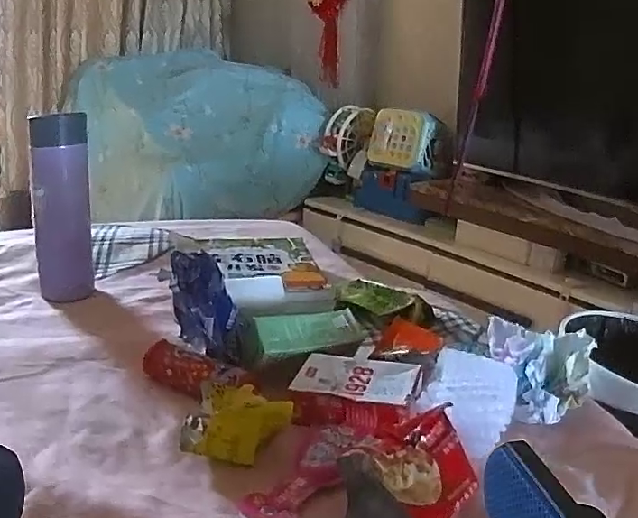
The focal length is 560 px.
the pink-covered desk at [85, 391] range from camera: 16.4 inches
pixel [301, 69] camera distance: 88.8 inches
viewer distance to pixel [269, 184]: 74.6 inches
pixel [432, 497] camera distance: 11.7 inches
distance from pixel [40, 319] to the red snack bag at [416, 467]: 16.5 inches
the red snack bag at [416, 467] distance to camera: 12.3 inches
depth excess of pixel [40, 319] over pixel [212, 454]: 7.0 inches
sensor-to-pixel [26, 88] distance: 82.6 inches
